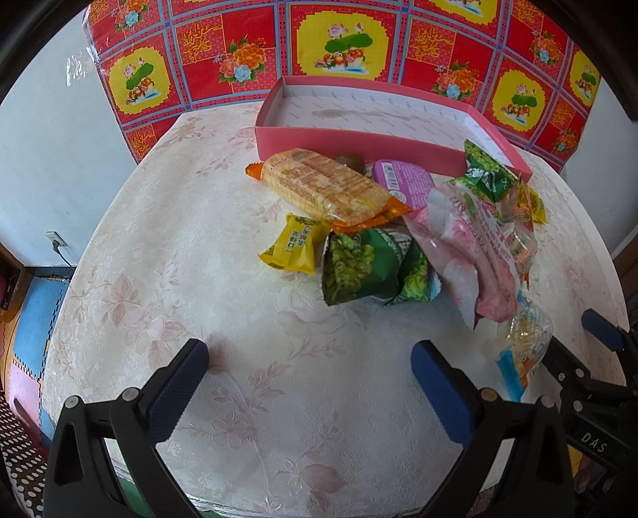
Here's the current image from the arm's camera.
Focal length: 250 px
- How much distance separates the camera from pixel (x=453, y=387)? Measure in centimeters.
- 7 centimeters
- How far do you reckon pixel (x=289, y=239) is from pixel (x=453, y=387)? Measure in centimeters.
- 10 centimeters
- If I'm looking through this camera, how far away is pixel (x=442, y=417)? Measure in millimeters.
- 69 millimeters
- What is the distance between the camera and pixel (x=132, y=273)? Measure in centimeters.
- 13 centimeters
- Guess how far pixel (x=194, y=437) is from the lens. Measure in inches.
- 3 inches
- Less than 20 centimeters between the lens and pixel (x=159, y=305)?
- yes
